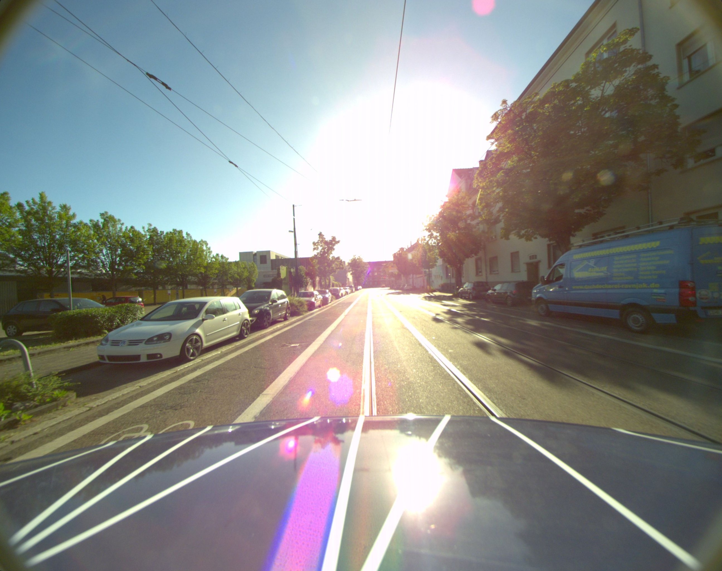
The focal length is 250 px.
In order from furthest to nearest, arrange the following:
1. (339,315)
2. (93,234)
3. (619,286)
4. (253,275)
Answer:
(253,275)
(93,234)
(339,315)
(619,286)

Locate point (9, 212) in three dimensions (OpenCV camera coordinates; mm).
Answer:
(-23753, -5106, 17049)

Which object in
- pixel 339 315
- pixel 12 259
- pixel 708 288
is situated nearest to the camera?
pixel 708 288

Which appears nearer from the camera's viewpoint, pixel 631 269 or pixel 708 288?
pixel 708 288

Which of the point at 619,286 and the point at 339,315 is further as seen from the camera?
the point at 339,315

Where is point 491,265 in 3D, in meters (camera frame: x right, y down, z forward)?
(12.76, -2.28, 25.10)

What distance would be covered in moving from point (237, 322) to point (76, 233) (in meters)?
25.4

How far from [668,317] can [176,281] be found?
45115mm

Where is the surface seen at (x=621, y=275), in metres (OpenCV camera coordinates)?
(7.14, -0.36, 6.98)

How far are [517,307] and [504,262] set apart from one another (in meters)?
9.79

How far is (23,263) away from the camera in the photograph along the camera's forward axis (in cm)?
2080

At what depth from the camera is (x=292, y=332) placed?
33.0 ft

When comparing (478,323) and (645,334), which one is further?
(478,323)

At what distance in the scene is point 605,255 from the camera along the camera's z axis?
24.6 ft

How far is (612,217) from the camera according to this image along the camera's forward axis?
12.3 m

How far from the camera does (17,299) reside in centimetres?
2241

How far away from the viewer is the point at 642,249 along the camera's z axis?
649 cm

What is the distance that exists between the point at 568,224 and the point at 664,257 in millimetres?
5396

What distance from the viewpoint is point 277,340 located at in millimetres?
8547

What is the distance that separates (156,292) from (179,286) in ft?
16.9

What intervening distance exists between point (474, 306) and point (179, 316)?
14.5m

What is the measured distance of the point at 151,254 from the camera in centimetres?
2800

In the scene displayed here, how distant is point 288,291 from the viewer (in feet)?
81.2
